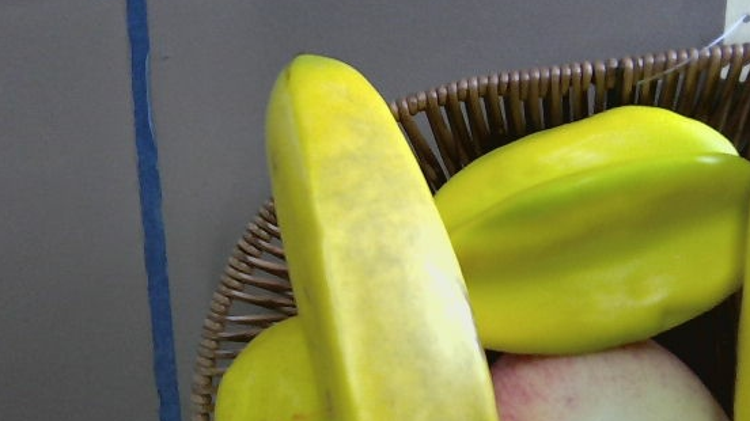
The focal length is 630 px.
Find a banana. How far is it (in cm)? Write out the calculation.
Location: (378, 284)
Edges: (300, 317), (462, 281)
Apparent size = √((462 − 300)² + (317 − 281)²) = 166 px
Actual size ≈ 3.7 cm
Depth = focal length × actual size / apparent size = 630 × 3.7 / 166 = 14.0 cm
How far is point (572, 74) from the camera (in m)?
0.197
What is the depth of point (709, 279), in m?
0.165
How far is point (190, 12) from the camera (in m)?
0.268
